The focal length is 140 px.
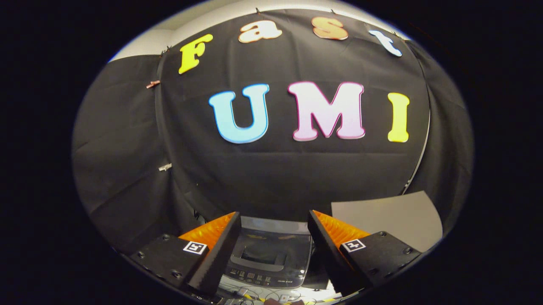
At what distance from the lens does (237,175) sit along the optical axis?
0.339 m

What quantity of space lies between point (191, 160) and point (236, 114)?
208 millimetres

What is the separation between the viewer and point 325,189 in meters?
0.305

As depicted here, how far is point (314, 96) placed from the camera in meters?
0.212

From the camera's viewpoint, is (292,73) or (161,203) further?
(161,203)

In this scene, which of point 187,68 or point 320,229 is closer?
point 320,229

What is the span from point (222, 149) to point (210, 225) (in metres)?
0.233

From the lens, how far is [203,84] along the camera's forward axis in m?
0.242

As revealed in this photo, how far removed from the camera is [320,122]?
9.08 inches

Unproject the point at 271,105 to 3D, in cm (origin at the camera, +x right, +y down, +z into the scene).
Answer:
(-0.7, -11.1, 23.8)

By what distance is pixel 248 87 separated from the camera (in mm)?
231

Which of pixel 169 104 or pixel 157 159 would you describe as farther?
pixel 157 159

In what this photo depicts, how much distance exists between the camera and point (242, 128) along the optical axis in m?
0.272

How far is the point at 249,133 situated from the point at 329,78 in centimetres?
19.6

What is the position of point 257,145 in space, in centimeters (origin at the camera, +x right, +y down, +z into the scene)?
(-3.6, -2.9, 28.3)

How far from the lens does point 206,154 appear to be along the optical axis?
32.2cm

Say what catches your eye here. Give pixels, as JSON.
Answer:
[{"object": "washing machine", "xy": [268, 254]}, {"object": "grey board", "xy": [394, 216]}]

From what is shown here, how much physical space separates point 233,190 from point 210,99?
0.922 feet
